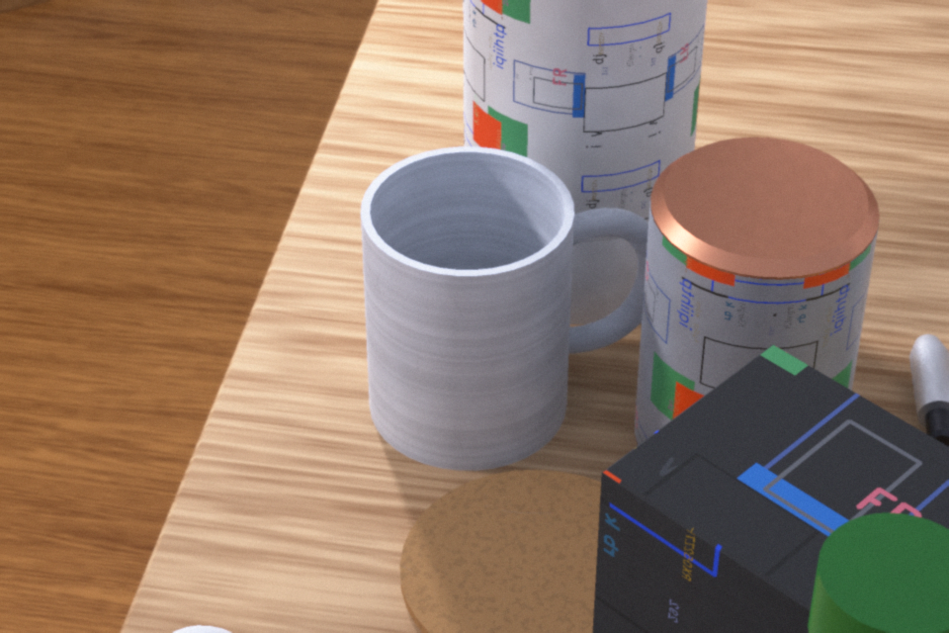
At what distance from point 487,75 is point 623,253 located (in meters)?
0.087

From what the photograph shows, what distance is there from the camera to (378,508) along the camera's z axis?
70.2 centimetres

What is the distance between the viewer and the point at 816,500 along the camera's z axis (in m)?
0.472

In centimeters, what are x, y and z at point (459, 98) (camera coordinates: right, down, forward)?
(-0.7, -9.6, 89.5)

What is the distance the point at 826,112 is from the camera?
88.7 cm

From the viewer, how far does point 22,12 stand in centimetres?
214.1

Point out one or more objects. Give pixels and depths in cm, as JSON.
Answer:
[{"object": "can", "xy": [750, 269], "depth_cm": 63.2}, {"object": "mug", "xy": [482, 329], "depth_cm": 67.5}]

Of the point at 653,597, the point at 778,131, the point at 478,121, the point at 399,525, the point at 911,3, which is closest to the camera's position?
the point at 653,597

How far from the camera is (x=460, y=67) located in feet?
2.998

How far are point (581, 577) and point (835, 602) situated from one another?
314 millimetres

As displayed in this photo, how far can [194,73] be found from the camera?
205.2 centimetres

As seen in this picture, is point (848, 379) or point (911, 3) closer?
point (848, 379)

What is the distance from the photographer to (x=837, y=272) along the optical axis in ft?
2.090

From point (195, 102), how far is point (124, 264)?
0.260 m

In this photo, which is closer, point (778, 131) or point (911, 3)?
point (778, 131)

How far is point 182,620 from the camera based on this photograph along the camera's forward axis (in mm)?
663

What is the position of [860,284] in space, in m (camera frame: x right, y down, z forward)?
(0.124, -0.010, 0.652)

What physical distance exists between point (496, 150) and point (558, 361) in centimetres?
7.7
